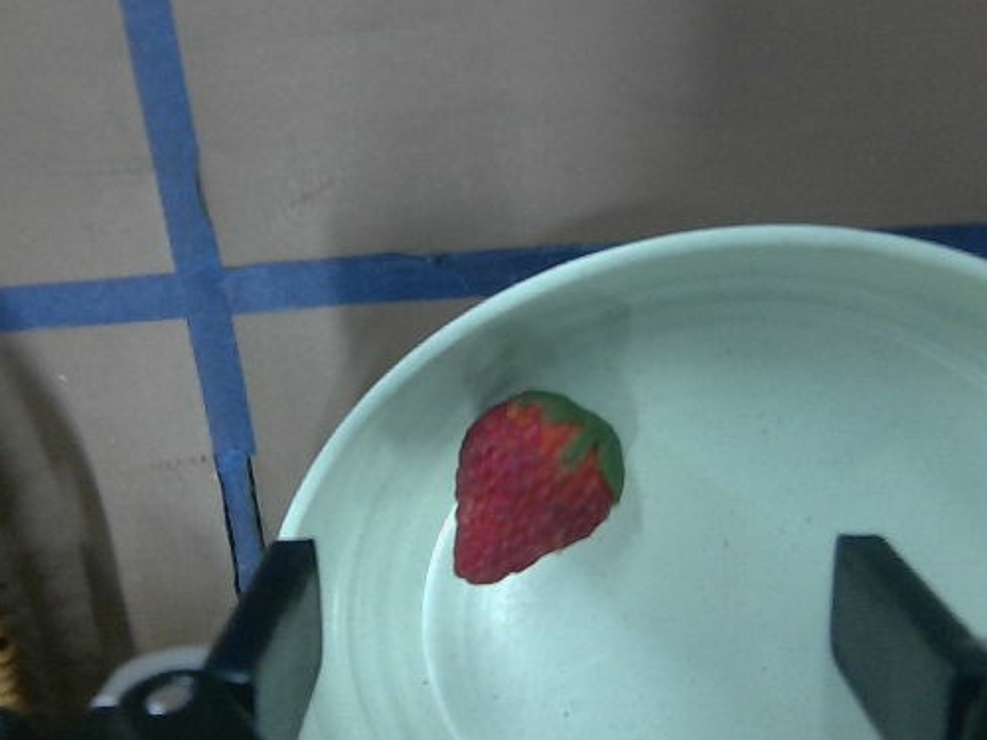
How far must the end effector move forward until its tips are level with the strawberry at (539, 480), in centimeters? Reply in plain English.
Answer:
For the fingertips to be even with the strawberry at (539, 480), the arm must advance 2.0 cm.
